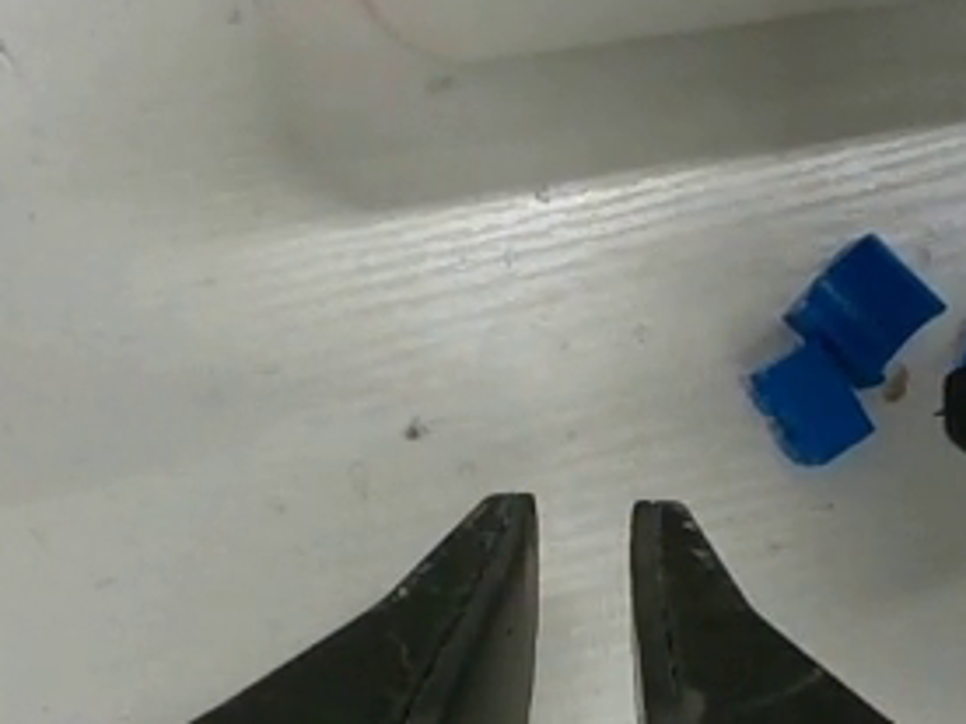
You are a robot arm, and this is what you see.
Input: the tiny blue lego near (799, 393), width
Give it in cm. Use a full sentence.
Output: For the tiny blue lego near (799, 393), the width is 1.2 cm.
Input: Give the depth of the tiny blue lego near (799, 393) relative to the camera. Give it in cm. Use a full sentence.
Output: From the viewpoint of this photo, the tiny blue lego near (799, 393) is 19.3 cm away.
